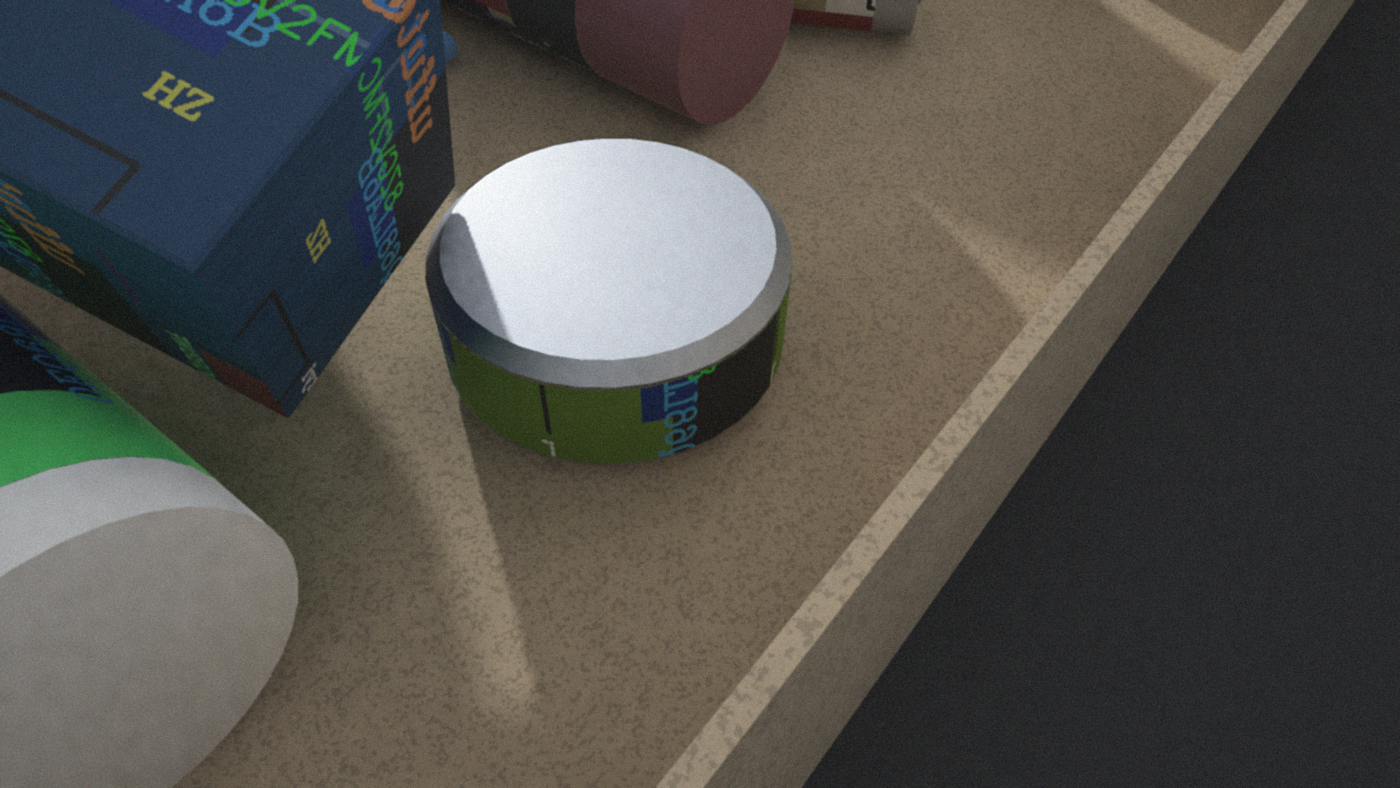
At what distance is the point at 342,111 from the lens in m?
0.160

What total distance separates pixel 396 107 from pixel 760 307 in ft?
0.275

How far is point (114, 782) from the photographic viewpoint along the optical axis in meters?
0.164

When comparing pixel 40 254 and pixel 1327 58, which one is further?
pixel 1327 58

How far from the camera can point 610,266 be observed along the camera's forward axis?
21.8 centimetres

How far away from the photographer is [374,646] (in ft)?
0.641

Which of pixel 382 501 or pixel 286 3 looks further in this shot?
pixel 382 501

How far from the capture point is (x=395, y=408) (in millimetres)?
235

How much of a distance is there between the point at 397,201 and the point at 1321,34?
30.5 cm

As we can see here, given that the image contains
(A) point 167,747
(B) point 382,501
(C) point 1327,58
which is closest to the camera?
(A) point 167,747

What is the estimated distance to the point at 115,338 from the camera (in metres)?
0.249

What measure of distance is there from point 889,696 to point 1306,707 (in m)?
0.083

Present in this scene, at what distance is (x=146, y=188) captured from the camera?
0.474 feet

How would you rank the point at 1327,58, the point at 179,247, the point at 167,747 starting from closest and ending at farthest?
1. the point at 179,247
2. the point at 167,747
3. the point at 1327,58

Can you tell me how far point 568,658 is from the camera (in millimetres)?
194

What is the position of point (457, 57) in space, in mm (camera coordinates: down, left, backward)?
(-117, 84, -338)

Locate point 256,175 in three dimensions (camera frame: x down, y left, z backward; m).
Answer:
(-0.033, 0.067, -0.148)

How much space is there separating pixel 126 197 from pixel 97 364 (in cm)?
12.1

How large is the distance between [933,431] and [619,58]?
0.486ft

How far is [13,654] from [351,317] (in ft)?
0.309

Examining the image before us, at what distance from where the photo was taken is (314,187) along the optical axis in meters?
0.165

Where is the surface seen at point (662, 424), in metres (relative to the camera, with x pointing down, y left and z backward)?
(0.007, 0.008, -0.212)
